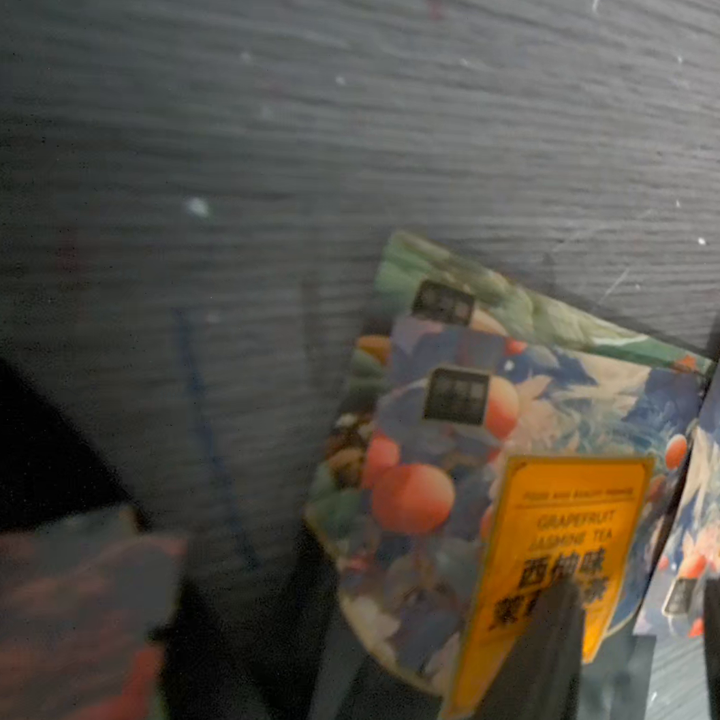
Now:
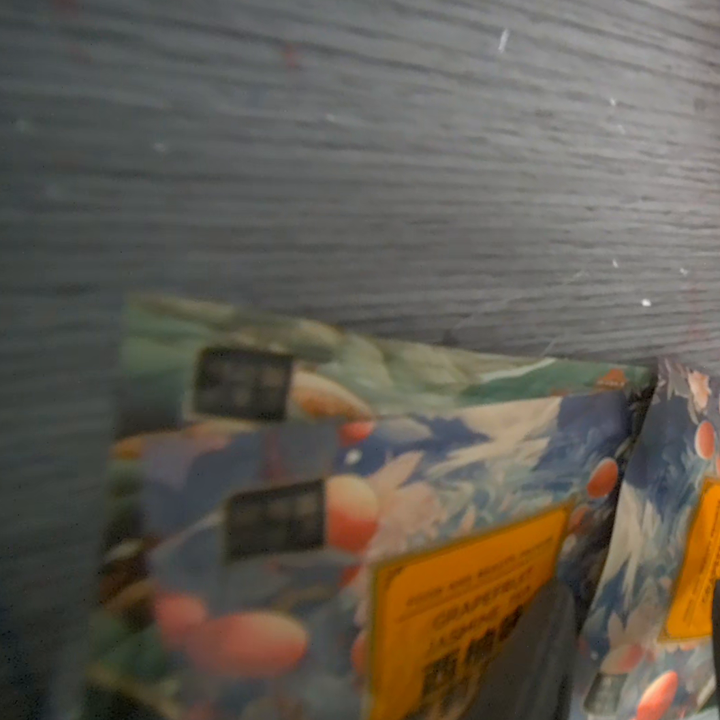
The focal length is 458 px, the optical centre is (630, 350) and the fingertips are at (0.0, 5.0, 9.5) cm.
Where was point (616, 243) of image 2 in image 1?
[679, 186]
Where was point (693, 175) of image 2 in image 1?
out of view
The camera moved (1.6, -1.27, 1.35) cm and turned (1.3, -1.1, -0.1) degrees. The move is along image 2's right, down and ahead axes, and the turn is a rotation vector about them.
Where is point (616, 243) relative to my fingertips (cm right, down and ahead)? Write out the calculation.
Match in image 1: (679, 186)
Lens distortion: small
With the camera's turn undone = (679, 186) rotated by (-1.3, 1.1, 0.1) degrees = (688, 197)
Parallax in x = 688 - 616 = 72 px
Pixels from centre = 688 - 630 = 58 px
Depth = (focal length * move right - pixels from centre * move ahead) / parallax = (458 * 1.6 - 58 * 1.35) / 72 = (732.8 - 78.3) / 72 = 654.5 / 72 = 9.1 cm
Right of the camera = (x - centre x) * depth / focal length = (616 - 630) * 9.1 / 458 = -0.3 cm
Down from the camera = (y - centre y) * depth / focal length = (243 - 350) * 9.1 / 458 = -2.1 cm
From the fingertips = (right, down, depth) - fingertips = (-0.3, -2.1, 9.1) - (0.0, 5.0, 9.5) = (-0.3, -7.1, -0.4) cm
Between the fingers? no
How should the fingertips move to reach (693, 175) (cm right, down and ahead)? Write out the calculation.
Match in image 1: out of view, so can't triangulate
Depth ~ 9.9 cm
Right of the camera ~ 1.4 cm
Down from the camera ~ -3.5 cm
From the fingertips = (right, down, depth) - fingertips = (1.4, -3.5, 9.9) - (0.0, 5.0, 9.5) = (1.4, -8.5, 0.4) cm
Between the fingers? no
